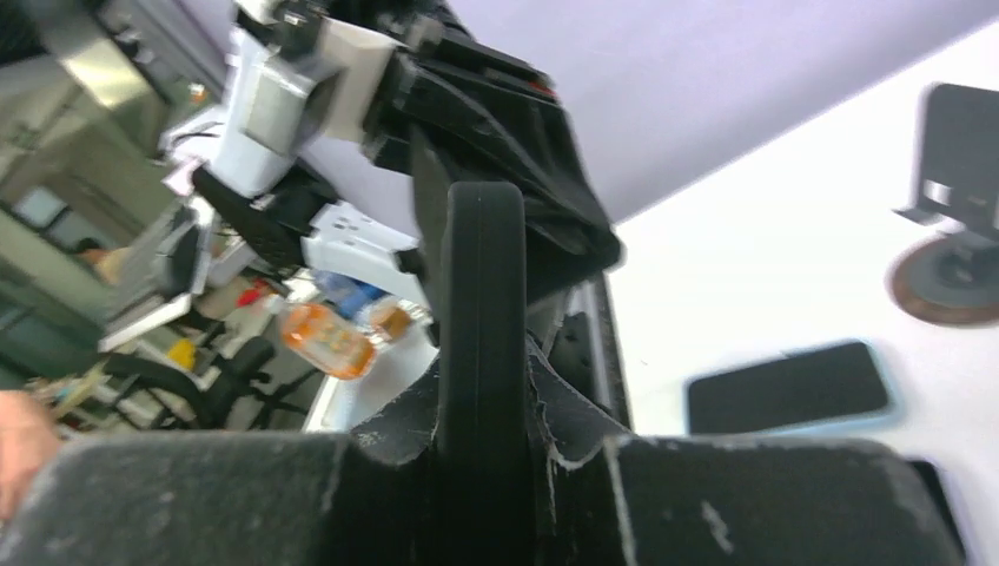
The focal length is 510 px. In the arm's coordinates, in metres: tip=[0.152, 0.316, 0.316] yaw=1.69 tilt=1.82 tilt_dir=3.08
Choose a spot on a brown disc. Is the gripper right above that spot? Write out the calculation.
Brown disc: pixel (945, 315)
Spot straight below the gripper: below the image
Error right in the image ≈ 0.199 m
Error up in the image ≈ 0.183 m
Image right, in the arm's axes = (cos(yaw), sin(yaw)) = (cos(1.69), sin(1.69)) = (-0.119, 0.993)
Image up, in the arm's axes = (-sin(yaw), cos(yaw)) = (-0.993, -0.119)
Move = error right × image right + error up × image up = 0.199 × (-0.119, 0.993) + 0.183 × (-0.993, -0.119) = (-0.205, 0.176) m
Goal = tip + move = (0.152, 0.316) + (-0.205, 0.176) = (-0.053, 0.492) m
Length of the move = √((-0.205)² + 0.176²) = 0.270 m
Lined up (within 0.02 m)? 0.270 ≥ 0.02, so no
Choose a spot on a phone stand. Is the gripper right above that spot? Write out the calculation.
Phone stand: pixel (945, 276)
Spot straight below the gripper: below the image
Error right in the image ≈ 0.218 m
Error up in the image ≈ 0.210 m
Image right, in the arm's axes = (cos(yaw), sin(yaw)) = (cos(1.69), sin(1.69)) = (-0.119, 0.993)
Image up, in the arm's axes = (-sin(yaw), cos(yaw)) = (-0.993, -0.119)
Move = error right × image right + error up × image up = 0.218 × (-0.119, 0.993) + 0.210 × (-0.993, -0.119) = (-0.234, 0.191) m
Goal = tip + move = (0.152, 0.316) + (-0.234, 0.191) = (-0.082, 0.507) m
Length of the move = √((-0.234)² + 0.191²) = 0.302 m
Lined up (within 0.02 m)? 0.302 ≥ 0.02, so no
